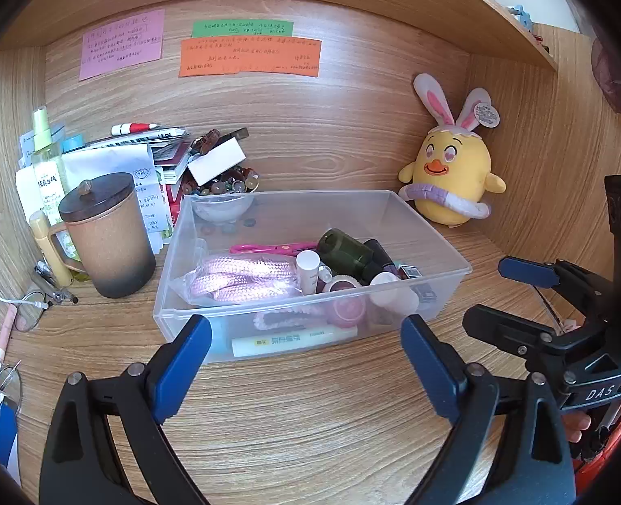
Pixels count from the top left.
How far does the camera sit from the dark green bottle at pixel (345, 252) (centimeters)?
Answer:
25cm
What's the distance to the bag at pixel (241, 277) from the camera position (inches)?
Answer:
6in
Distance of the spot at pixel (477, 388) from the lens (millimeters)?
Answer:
55mm
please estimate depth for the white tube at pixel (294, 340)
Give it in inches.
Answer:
7in
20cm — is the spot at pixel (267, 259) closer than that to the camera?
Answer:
yes
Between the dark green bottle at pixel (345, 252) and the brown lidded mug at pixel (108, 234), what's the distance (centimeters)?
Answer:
23cm
